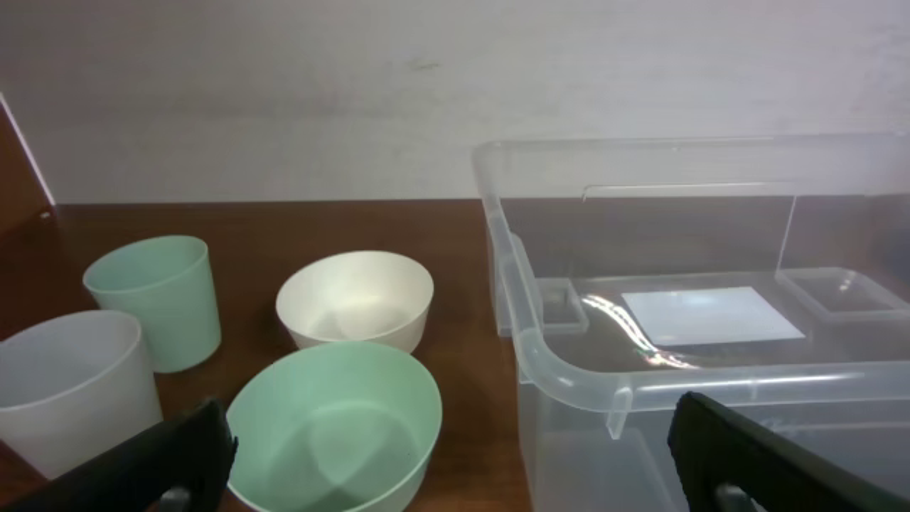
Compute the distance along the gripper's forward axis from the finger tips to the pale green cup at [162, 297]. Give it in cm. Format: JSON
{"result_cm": 19.2}
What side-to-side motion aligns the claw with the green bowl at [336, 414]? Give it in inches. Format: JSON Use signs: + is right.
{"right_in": -3.1}
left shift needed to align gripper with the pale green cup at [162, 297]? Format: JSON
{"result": true}
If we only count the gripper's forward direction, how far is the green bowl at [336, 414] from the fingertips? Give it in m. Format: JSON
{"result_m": 0.158}
